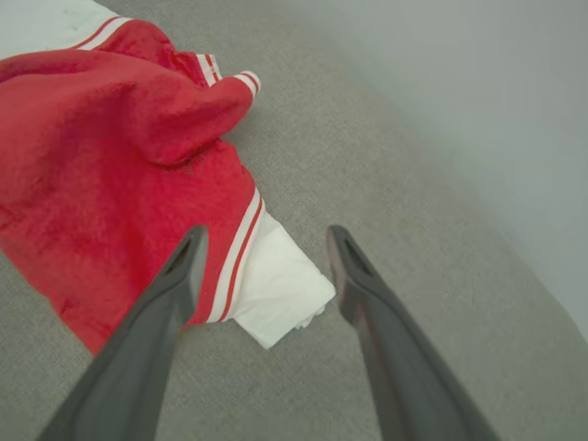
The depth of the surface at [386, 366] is 65 millimetres.
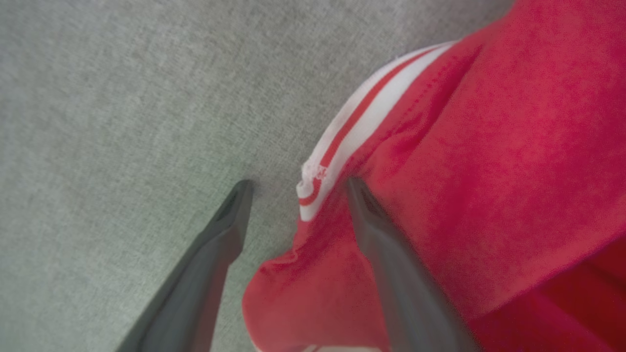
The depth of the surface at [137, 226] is 107 millimetres.
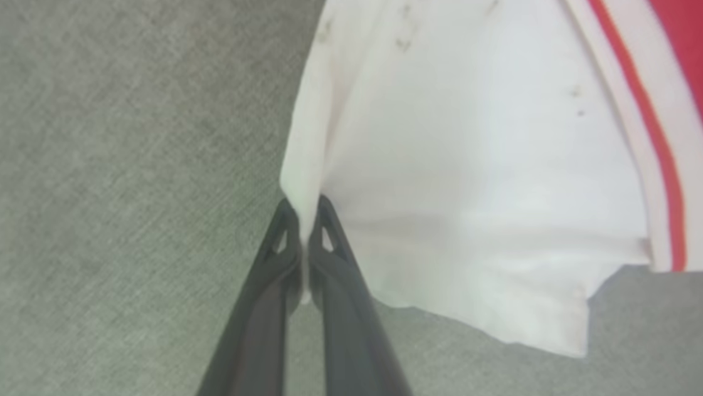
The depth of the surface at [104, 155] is 99 millimetres.
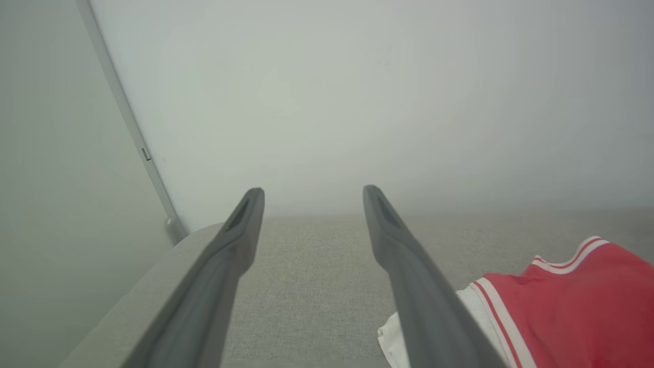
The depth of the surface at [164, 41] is 583 millimetres.
